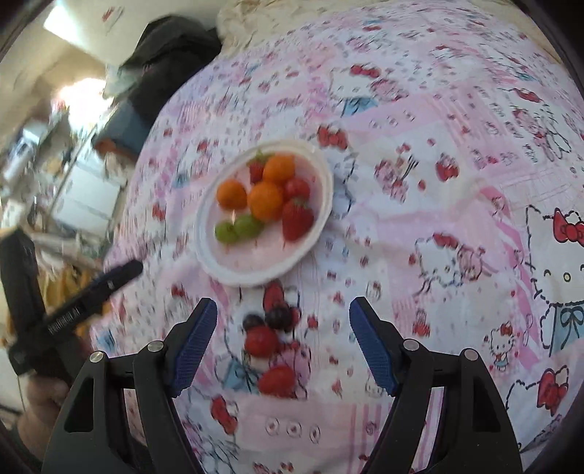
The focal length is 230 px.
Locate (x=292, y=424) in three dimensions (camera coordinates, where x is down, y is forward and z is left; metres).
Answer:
(0.165, 0.155, -0.009)

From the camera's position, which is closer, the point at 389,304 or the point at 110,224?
the point at 389,304

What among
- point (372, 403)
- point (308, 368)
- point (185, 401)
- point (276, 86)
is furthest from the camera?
point (276, 86)

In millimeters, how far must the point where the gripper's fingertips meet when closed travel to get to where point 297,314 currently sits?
90

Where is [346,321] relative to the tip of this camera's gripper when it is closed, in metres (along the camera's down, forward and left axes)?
(0.032, 0.054, -0.055)

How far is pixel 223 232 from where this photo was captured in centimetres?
27.2

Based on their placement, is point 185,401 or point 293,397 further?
point 185,401

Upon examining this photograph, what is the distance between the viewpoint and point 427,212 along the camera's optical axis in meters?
0.177

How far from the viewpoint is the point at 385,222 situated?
195mm

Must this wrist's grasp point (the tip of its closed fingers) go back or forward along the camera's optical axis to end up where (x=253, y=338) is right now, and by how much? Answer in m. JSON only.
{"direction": "forward", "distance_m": 0.065}

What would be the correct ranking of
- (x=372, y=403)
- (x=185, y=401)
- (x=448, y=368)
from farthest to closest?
(x=185, y=401), (x=372, y=403), (x=448, y=368)

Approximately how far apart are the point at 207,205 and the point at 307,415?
292 millimetres

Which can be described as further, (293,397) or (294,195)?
(294,195)

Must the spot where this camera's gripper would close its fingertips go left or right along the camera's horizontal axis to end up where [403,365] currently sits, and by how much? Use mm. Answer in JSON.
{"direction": "right", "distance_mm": 43}

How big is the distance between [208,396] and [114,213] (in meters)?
2.687

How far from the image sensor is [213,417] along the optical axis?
18.6 centimetres

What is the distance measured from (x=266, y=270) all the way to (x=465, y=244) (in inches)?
7.59

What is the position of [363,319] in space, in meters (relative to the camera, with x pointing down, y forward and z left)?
(0.035, 0.095, -0.037)

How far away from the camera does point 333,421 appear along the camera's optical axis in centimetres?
13.7

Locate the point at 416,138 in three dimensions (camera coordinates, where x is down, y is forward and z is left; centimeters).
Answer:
(-11.2, 19.2, -14.3)

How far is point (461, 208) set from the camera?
0.512 feet

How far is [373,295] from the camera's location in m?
0.179

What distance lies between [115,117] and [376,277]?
719mm

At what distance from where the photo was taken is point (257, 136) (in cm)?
32.3

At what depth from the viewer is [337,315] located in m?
0.189

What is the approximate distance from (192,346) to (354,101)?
31.9cm

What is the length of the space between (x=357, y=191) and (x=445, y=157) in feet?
0.347
